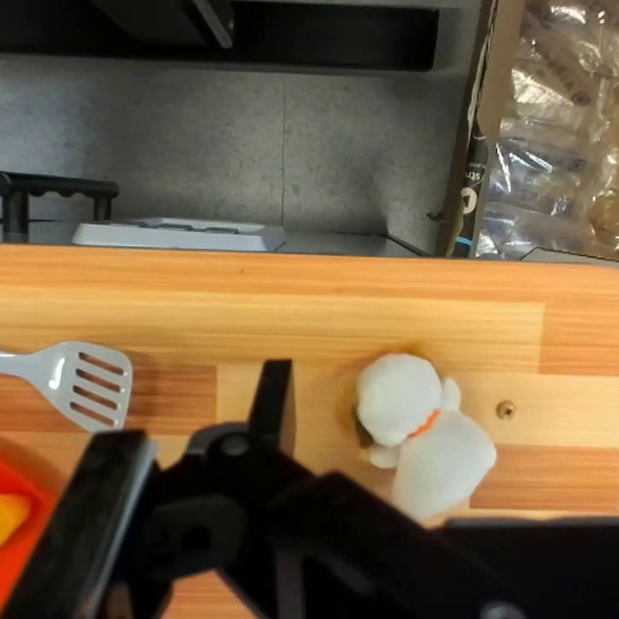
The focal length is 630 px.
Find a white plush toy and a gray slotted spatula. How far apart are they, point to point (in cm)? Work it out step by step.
White plush toy: at (435, 445), depth ≈ 24.0 cm
Gray slotted spatula: at (80, 372), depth ≈ 25.5 cm
Difference across the image ≈ 14.4 cm
Depth difference = 25.5 − 24.0 = 1.5 cm
Total distance = √(difference across the image² + depth difference²) = √(14.4² + 1.5²) = 14.5 cm
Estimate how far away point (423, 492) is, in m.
0.24
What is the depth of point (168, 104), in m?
0.79
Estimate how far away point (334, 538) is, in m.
0.09
